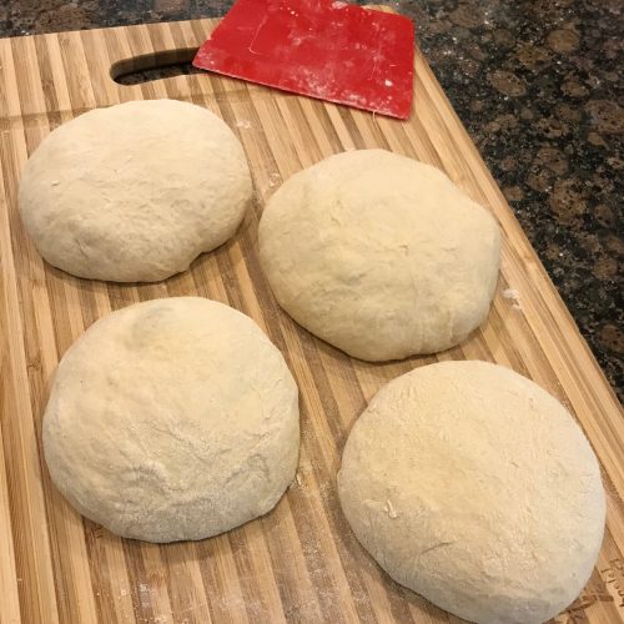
For my lab report, what is the width of the raw bread dough at pixel (171, 422), in centimeters? A rough figure will do. Answer in JSON. Answer: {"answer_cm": 14}
What is the distance between the camera and the cutting board handle hole, in centimeters? A rough figure will do. Answer in JSON. Answer: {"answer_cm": 77}
